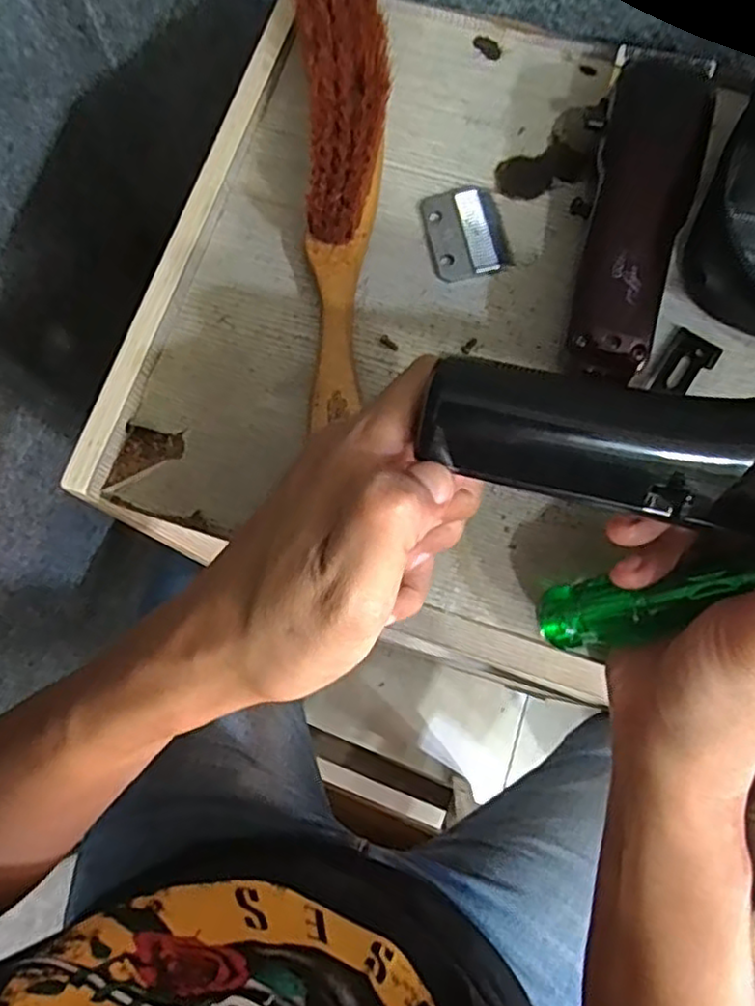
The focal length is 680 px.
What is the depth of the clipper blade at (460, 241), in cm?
33.0
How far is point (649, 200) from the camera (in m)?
0.286
